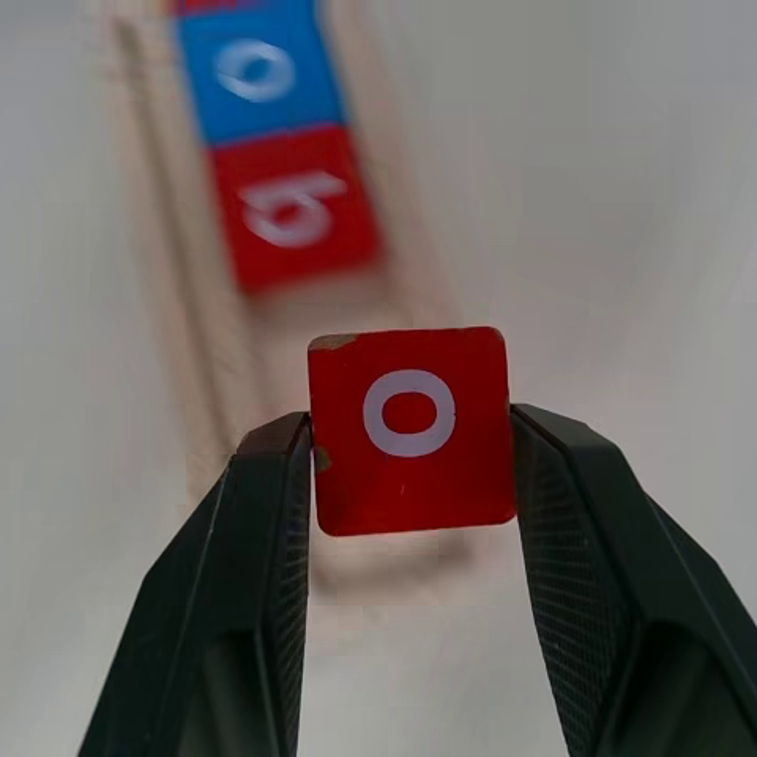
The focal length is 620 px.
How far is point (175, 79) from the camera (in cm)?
15.0
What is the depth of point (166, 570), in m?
0.064
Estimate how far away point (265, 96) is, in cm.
13.9
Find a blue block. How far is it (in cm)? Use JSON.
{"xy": [256, 62], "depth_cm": 14.1}
